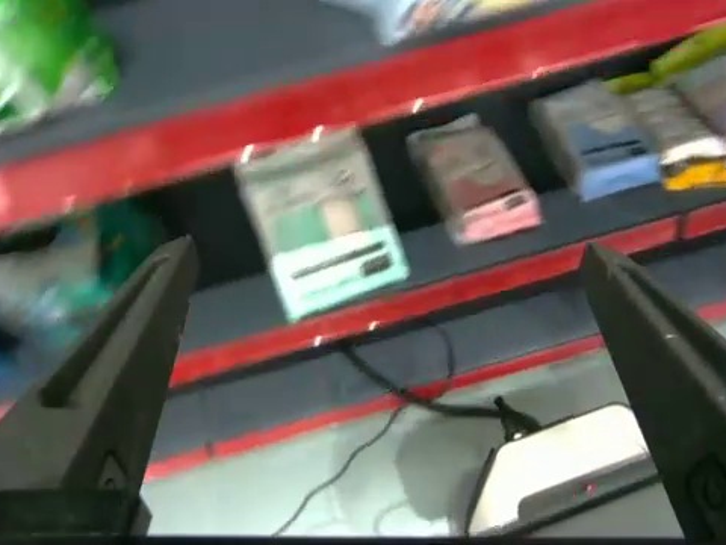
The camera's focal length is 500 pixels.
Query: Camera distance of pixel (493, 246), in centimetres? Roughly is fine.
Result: Its depth is about 71 cm.
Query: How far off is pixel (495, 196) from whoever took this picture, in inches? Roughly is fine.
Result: It's about 28 in away.
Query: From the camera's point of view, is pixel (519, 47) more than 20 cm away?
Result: yes
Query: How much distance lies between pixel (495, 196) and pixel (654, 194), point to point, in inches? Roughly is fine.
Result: roughly 9 in
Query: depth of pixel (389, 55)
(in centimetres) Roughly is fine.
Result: Its depth is about 34 cm.
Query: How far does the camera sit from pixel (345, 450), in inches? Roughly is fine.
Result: It's roughly 42 in from the lens.
